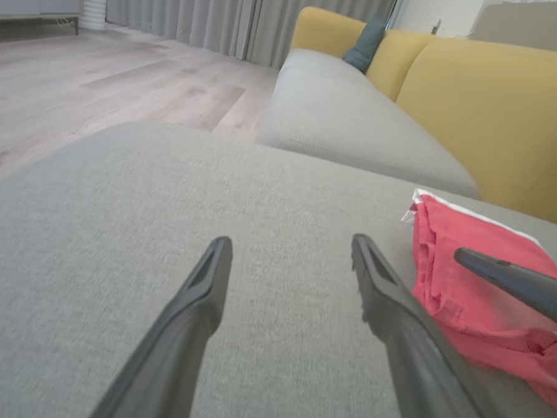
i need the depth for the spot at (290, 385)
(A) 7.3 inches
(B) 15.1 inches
(A) 7.3 inches
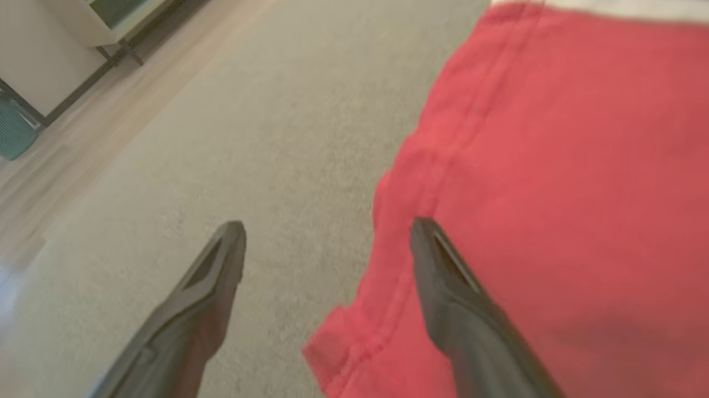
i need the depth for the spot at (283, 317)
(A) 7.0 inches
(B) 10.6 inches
(A) 7.0 inches
